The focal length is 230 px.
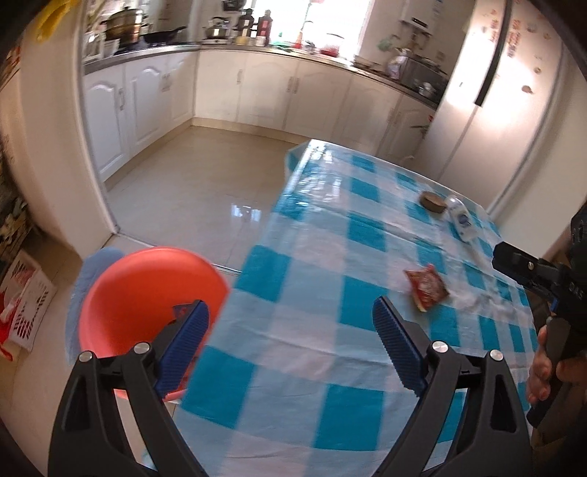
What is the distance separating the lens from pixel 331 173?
38.3 centimetres

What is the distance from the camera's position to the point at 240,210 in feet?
3.727

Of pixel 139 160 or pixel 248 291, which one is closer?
pixel 248 291

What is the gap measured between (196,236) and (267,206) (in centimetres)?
42.0

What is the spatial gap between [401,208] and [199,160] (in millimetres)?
1390

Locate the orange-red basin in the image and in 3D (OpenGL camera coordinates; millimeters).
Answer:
[146, 278], at (-220, -60, -289)

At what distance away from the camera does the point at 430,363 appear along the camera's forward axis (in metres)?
0.060

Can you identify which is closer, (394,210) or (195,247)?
(394,210)

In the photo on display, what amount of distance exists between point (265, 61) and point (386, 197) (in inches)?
63.54

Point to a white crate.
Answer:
[26,297]

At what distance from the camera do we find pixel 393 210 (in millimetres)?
346

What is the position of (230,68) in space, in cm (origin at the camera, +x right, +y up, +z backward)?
(-47.4, 135.4, -135.6)

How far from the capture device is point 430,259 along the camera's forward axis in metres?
0.284

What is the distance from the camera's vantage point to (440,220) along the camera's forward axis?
14.67 inches

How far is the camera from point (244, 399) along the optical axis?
0.131m

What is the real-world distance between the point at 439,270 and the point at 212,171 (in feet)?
4.459

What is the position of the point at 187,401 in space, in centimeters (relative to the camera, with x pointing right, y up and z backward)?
(-7.4, -11.6, -11.8)

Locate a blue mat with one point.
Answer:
[91, 267]

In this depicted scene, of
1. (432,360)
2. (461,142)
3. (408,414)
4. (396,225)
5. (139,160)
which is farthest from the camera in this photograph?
(139,160)

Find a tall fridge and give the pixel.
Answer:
(506, 121)

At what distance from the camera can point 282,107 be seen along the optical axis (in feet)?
5.144
